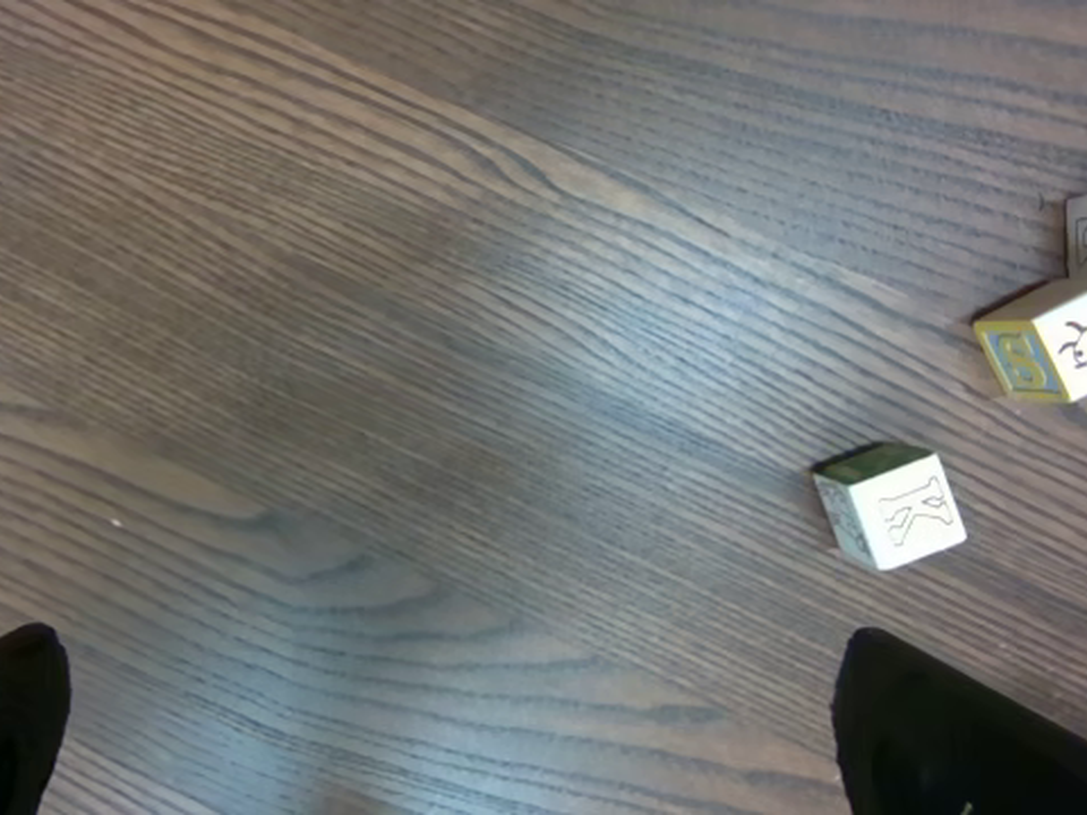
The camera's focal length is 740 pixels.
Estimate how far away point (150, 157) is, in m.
0.268
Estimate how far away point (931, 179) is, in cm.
25.3
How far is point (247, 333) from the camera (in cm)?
27.2
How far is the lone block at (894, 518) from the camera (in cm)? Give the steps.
Real size ≈ 4.1 cm
Opposite edges: (868, 446), (911, 562)
Size in the image = √((911 − 868)² + (562 − 446)²) = 124 px
Depth = focal length × real size ÷ size in the image = 740 × 4.1 ÷ 124 = 24.5 cm
